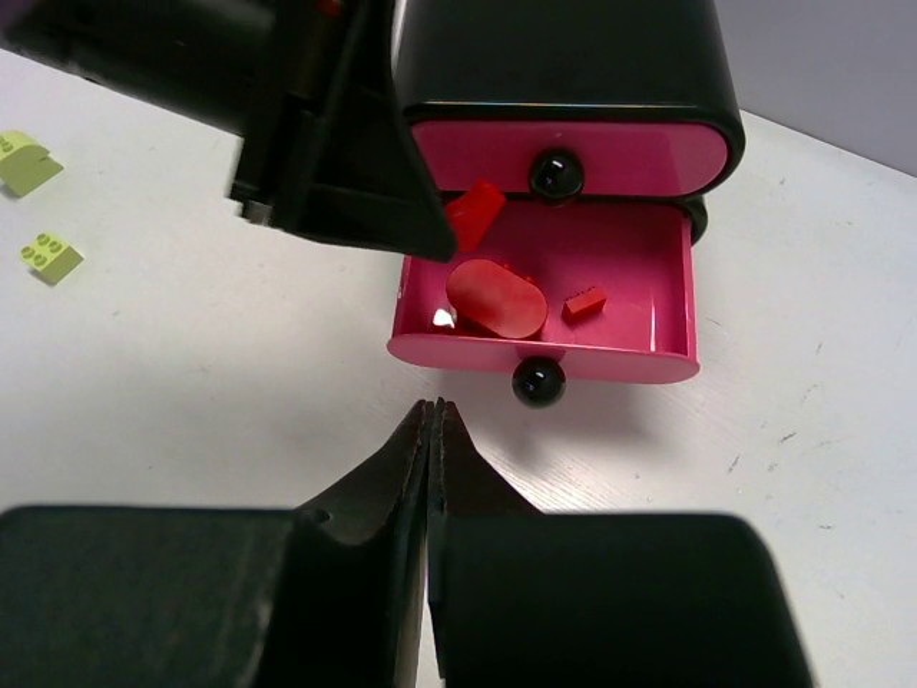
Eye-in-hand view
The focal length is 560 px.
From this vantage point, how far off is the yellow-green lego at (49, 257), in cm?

about 46.5 centimeters

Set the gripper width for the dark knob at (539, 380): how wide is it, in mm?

about 28 millimeters

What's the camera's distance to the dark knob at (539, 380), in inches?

about 12.2 inches

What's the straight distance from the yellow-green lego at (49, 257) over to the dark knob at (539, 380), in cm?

about 42.8 centimeters

